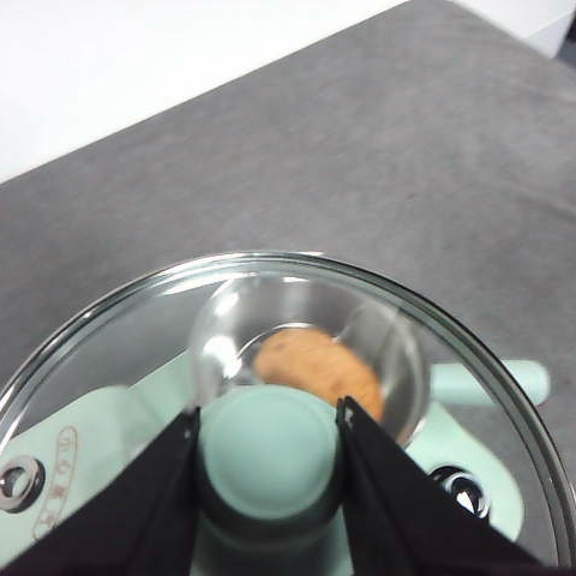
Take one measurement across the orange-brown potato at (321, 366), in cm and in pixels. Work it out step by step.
Real span ≈ 4.1 cm
Edge pixels: (260, 345), (380, 386)
Span in pixels = √((380 - 260)² + (386 - 345)²) = 127 px
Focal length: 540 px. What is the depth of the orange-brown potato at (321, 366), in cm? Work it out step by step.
Depth = focal length · real span / span in pixels = 540 · 4.1 / 127 = 17.4 cm
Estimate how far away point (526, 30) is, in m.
1.164
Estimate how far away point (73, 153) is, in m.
0.626
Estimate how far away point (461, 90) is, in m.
0.739
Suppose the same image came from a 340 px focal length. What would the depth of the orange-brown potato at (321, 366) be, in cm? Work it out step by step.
Depth = focal length · real span / span in pixels = 340 · 4.1 / 127 = 11.0 cm
